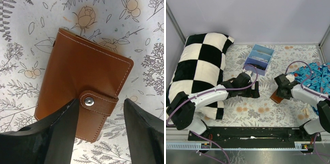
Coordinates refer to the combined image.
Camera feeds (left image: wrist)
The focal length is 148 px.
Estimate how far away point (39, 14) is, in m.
0.141
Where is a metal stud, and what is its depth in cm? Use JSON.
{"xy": [88, 100], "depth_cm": 14.3}
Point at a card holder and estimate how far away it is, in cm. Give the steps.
Location: (82, 75)
Edge pixels: (45, 72), (116, 103)
Size in pixels = √((116 - 45)² + (103 - 72)²) = 77 px
Physical size ≈ 7.7 cm
Distance from the camera = focal length × physical size / size in pixels = 148 × 7.7 / 77 = 14.8 cm
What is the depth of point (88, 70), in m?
0.137
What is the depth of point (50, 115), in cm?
9.8
